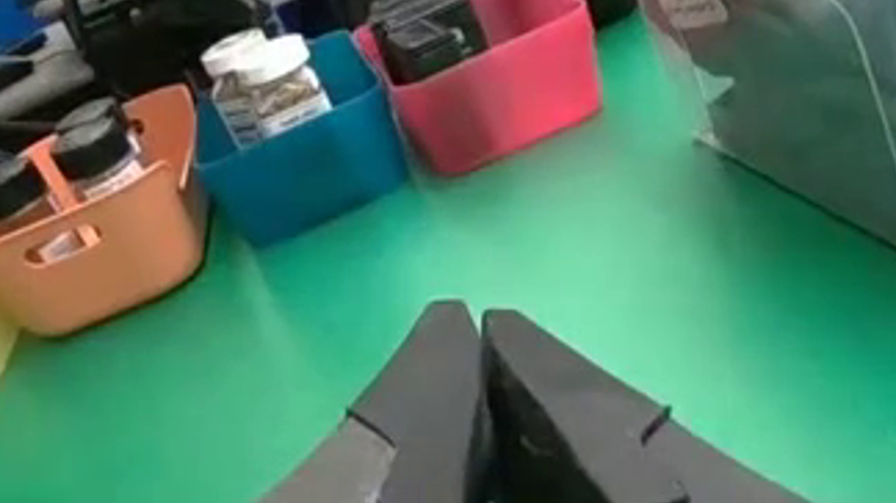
Input: Would you need to subtract from the orange tray at pixel <139, 225>'s x-coordinate to reach the centre's x?
Output: no
Input: Suppose the picture is rotated 270 degrees counterclockwise. Is the orange tray at pixel <139, 225> then in the top or bottom half?
Output: top
Input: Which side should I shove the blue tray at pixel <311, 172> from, right or left, so it slides out of the frame across the more distant side edge?
Output: left
